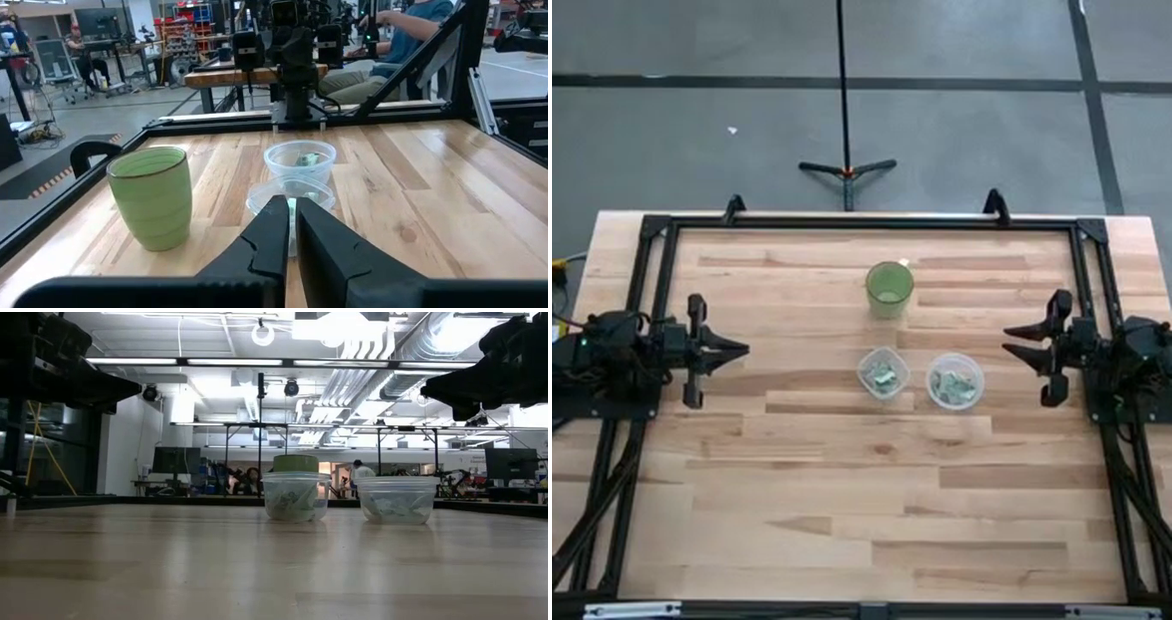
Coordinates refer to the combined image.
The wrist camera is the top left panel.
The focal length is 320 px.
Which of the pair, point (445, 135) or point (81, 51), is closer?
point (445, 135)

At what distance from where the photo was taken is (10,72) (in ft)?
11.55

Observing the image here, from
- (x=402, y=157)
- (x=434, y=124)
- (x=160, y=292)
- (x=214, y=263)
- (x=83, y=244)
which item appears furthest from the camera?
(x=434, y=124)

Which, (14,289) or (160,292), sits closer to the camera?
(160,292)

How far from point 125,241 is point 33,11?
200.87 inches

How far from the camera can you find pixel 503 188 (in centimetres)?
45.8

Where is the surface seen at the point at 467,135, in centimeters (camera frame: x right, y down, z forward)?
(38.7, -3.6, 65.2)

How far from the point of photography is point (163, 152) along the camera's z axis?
0.39 meters

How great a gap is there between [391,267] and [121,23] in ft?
17.51

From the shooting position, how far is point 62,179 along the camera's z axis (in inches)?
106.03

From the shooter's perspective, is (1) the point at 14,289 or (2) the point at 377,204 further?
(2) the point at 377,204

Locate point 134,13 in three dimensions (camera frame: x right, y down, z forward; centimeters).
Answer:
(-197.6, -199.5, 452.5)

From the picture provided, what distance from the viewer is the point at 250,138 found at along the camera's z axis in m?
0.75

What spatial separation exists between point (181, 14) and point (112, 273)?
4.33 meters

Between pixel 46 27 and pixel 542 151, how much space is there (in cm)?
542.7

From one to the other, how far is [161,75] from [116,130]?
1546mm

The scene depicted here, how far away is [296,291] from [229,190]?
0.777 ft

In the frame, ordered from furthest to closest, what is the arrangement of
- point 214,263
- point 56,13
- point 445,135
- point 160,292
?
point 56,13 → point 445,135 → point 214,263 → point 160,292

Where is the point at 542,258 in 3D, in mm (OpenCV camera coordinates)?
(272, 106, 330)

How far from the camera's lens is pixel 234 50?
59.0 cm

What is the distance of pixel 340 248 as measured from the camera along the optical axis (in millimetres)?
70

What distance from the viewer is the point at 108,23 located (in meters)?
4.41

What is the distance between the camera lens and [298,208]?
0.315 ft
